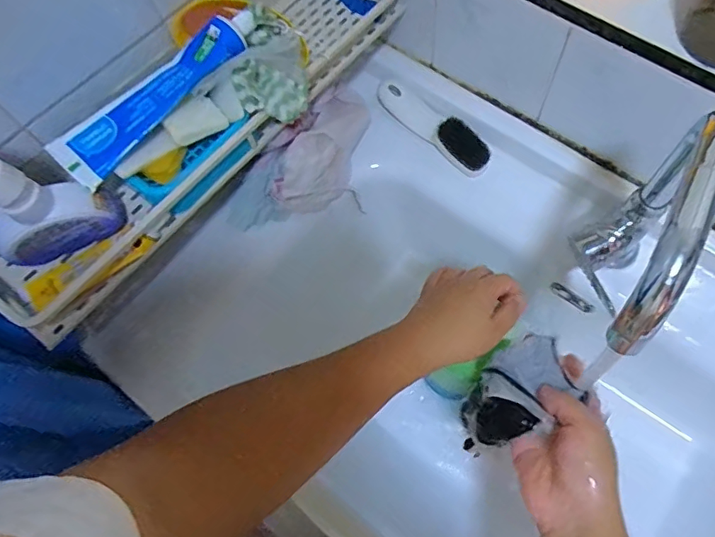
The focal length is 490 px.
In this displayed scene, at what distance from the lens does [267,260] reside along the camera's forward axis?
1.951 feet

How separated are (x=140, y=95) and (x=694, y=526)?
0.687m

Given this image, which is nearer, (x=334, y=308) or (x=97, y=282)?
(x=97, y=282)

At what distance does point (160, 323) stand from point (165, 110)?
0.238 metres

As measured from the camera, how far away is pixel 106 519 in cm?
25.9

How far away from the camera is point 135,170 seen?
45.0 cm

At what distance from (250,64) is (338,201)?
0.189m

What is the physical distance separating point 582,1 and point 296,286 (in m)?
0.429

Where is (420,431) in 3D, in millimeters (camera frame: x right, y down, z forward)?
(81, 197, 595)

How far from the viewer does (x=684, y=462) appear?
0.509 m

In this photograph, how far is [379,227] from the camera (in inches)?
24.45

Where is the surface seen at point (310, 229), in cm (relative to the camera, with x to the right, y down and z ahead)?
(-5.2, -4.7, 59.3)

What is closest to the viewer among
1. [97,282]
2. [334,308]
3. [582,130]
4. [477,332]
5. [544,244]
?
[477,332]

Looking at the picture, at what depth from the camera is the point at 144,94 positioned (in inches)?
17.94

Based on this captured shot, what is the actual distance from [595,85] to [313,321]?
422 mm

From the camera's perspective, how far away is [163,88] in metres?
0.453

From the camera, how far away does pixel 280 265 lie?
23.73 inches

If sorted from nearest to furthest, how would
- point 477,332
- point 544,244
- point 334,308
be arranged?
1. point 477,332
2. point 544,244
3. point 334,308

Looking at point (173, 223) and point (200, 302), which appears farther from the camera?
point (200, 302)

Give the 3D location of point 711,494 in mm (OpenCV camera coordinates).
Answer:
(373, 237, 481)

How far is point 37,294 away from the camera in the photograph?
0.456 metres

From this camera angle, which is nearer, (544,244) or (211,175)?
(211,175)

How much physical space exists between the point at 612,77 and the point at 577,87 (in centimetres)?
4.1
